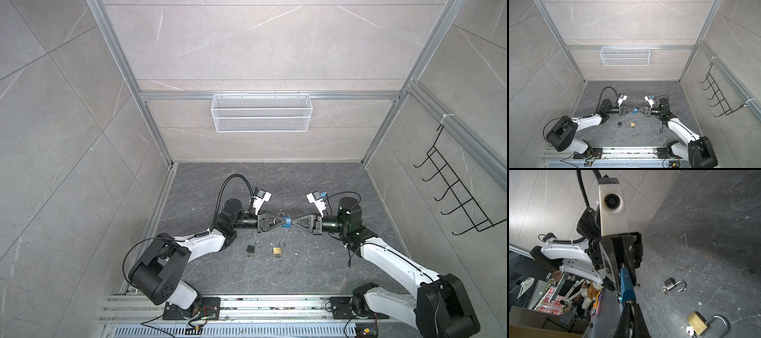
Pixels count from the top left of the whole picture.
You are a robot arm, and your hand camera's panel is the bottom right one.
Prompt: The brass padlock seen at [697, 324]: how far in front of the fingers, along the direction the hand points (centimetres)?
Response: Around 5.6 cm forward.

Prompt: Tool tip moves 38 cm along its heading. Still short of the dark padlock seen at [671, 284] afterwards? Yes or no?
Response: No

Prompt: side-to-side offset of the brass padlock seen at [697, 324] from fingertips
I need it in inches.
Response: I'd say 5.7 in right.

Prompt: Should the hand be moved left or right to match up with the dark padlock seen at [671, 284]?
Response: Right, judging by the image.

